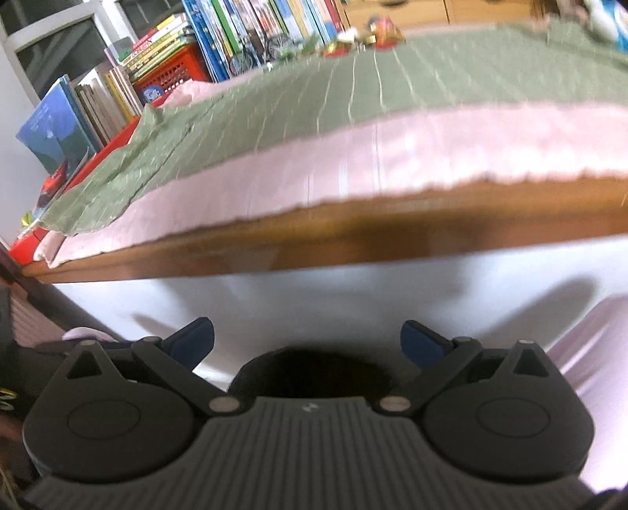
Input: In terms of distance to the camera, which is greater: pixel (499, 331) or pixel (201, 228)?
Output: Pixel (499, 331).
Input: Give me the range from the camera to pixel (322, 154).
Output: 19.5 cm.
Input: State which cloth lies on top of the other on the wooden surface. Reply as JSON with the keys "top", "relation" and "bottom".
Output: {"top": "green striped cloth", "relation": "on", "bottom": "pink cloth"}
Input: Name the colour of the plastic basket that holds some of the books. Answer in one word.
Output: Red
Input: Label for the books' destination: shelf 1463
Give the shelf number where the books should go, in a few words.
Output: Shelf 1463
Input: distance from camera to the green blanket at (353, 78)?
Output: 28.9 cm.
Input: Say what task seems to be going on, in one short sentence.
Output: A gripper seems to be approaching a cloth-covered surface, perhaps to handle the cloths or tidy the items on it, but the exact task isn't clear.
